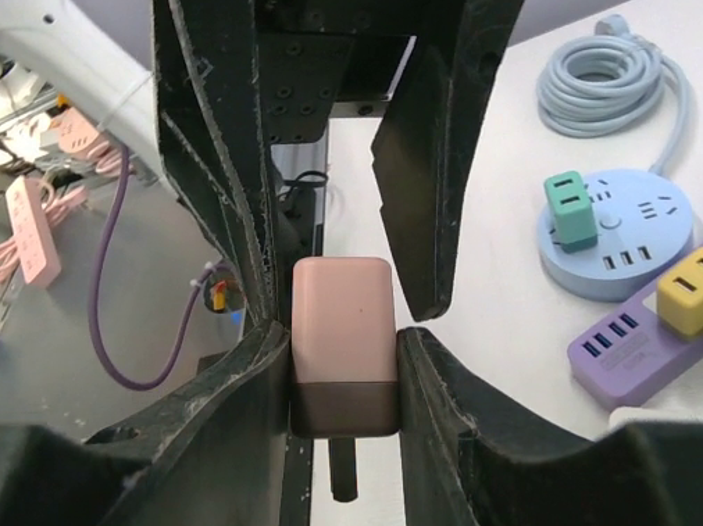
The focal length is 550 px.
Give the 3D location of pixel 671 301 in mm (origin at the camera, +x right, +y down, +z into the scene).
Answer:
(184, 22, 310)

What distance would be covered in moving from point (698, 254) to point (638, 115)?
0.707ft

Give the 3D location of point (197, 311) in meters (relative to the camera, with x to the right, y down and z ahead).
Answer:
(-0.168, 0.053, 0.598)

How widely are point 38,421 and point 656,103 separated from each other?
71.5 centimetres

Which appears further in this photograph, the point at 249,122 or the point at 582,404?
the point at 582,404

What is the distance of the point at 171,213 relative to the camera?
2.460 feet

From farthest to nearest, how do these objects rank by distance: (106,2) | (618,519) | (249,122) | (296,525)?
(106,2)
(296,525)
(249,122)
(618,519)

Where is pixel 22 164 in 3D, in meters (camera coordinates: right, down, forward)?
(-0.930, -0.279, 1.536)

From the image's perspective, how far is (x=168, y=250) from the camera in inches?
27.47

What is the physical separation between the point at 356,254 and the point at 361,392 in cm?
42.2

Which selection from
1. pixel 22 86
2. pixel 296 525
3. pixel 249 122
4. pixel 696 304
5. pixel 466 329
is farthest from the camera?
pixel 22 86

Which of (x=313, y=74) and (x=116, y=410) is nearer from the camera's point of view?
(x=313, y=74)

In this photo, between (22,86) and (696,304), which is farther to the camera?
(22,86)

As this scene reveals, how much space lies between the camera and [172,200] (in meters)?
0.769

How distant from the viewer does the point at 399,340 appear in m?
0.135

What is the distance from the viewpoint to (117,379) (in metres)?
0.548

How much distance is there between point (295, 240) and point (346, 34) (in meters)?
0.403

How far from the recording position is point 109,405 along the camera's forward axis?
0.567 m

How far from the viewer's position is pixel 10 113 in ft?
4.436

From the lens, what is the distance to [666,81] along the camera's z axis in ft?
1.638

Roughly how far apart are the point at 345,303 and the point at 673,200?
360 millimetres

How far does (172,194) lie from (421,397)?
73.5 centimetres

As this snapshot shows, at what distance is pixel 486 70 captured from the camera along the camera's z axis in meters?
0.155
